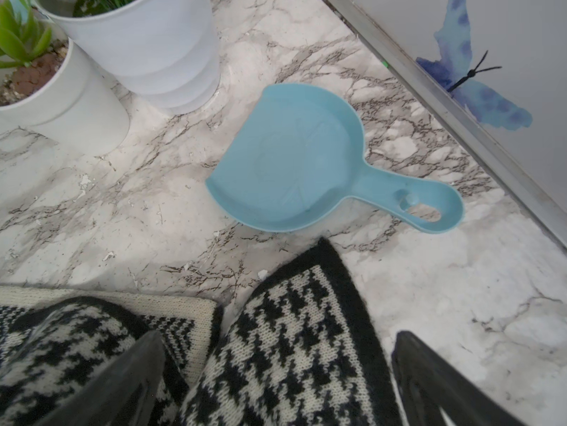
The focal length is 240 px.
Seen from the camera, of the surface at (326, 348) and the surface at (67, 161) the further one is the surface at (67, 161).
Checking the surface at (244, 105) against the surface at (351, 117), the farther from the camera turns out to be the surface at (244, 105).
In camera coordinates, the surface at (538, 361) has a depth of 17.7 centimetres.
